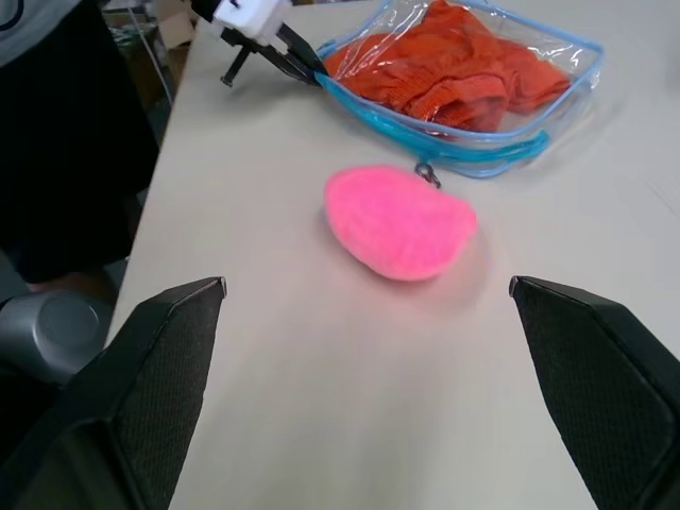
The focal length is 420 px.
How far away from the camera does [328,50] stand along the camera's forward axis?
45.2cm

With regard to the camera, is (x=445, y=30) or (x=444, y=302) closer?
(x=444, y=302)

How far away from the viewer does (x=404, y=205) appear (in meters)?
0.261

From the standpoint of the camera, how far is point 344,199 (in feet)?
0.886

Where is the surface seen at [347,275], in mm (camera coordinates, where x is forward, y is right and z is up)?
(274, 9, -14)

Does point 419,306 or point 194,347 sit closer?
point 194,347

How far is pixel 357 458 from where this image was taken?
191 millimetres

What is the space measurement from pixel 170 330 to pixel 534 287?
75 millimetres

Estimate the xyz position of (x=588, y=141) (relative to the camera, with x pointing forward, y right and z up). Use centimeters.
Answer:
(35.3, 21.6, 9.6)

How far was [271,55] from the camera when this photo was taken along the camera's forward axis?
1.274 ft

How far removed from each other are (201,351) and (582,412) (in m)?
0.073

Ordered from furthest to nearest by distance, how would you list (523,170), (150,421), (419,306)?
(523,170)
(419,306)
(150,421)

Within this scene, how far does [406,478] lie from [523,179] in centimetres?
24.3

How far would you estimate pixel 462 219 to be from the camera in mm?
263

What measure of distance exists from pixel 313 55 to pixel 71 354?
1.202 ft

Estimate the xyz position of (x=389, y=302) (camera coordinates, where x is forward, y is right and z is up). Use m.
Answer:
(0.257, 0.034, -0.029)

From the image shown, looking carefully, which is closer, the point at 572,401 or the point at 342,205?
the point at 572,401

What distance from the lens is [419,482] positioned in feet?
0.590

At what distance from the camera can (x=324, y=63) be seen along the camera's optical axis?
16.88 inches

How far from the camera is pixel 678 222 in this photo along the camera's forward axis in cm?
28.9

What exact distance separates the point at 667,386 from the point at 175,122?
1.488ft

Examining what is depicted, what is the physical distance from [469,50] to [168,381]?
41.2cm

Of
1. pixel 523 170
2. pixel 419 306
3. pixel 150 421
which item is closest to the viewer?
pixel 150 421
